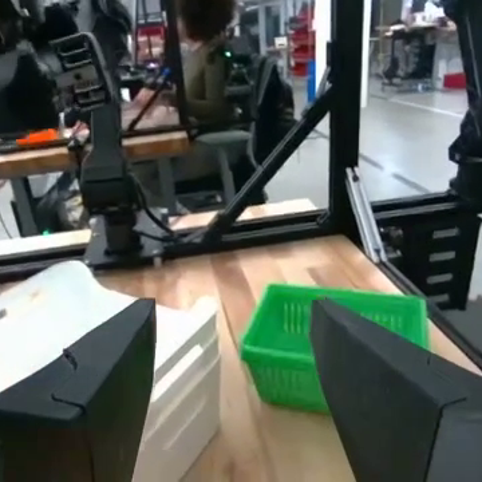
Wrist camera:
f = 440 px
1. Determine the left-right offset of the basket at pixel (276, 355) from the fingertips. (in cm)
5.3 centimetres right
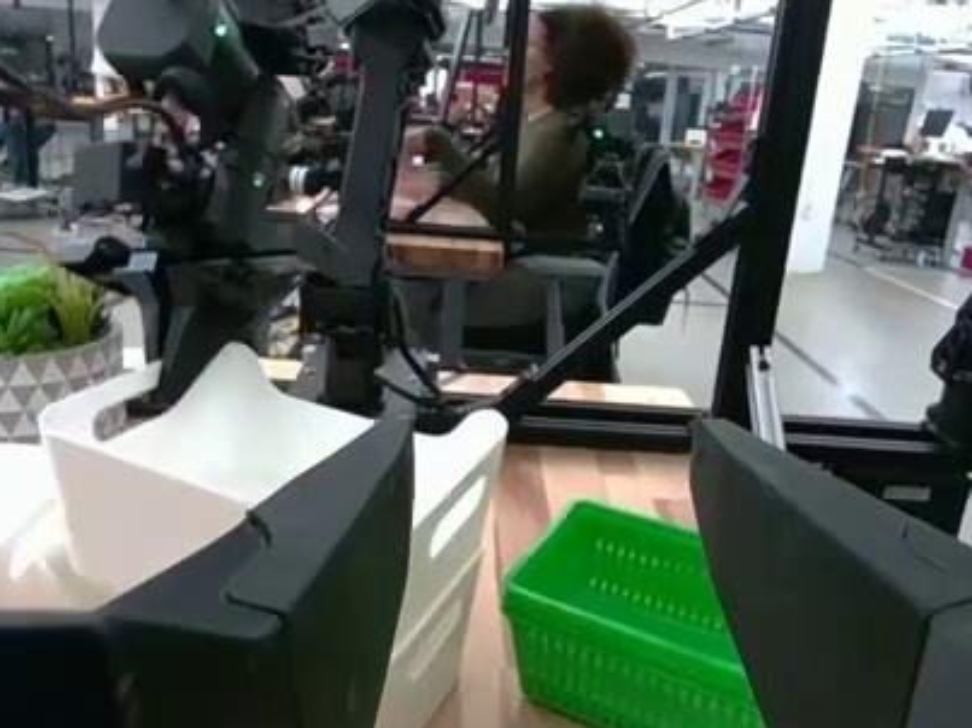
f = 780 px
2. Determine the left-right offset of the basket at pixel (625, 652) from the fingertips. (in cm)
5.2 centimetres right
